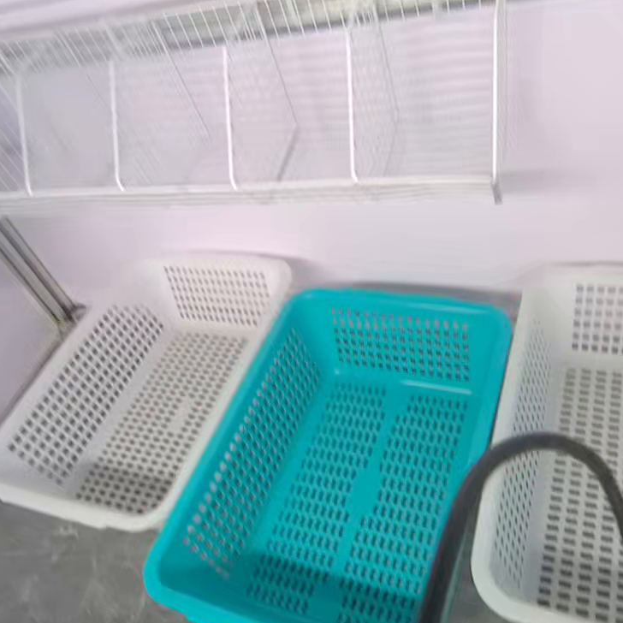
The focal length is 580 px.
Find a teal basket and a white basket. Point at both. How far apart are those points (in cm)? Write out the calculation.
Teal basket: at (293, 552), depth ≈ 58.7 cm
White basket: at (92, 453), depth ≈ 72.6 cm
Difference across the image ≈ 27.8 cm
Depth difference = 72.6 − 58.7 = 13.9 cm
Total distance = √(difference across the image² + depth difference²) = √(27.8² + 13.9²) = 31.1 cm
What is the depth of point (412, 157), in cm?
60.4
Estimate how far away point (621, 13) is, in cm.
47.6
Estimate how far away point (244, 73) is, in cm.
57.7
